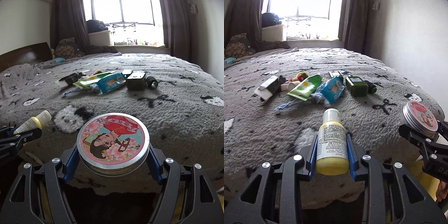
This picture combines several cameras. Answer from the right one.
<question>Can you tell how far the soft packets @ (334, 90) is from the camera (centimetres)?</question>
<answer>25.4 centimetres</answer>
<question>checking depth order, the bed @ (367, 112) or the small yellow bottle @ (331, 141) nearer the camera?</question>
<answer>the small yellow bottle</answer>
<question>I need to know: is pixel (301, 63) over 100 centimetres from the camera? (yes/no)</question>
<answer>no</answer>
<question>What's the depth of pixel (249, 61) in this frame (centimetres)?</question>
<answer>64.6 centimetres</answer>
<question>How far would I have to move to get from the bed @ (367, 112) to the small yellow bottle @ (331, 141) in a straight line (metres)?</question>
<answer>0.150 metres</answer>
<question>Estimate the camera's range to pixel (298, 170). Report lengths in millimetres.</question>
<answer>68 millimetres</answer>
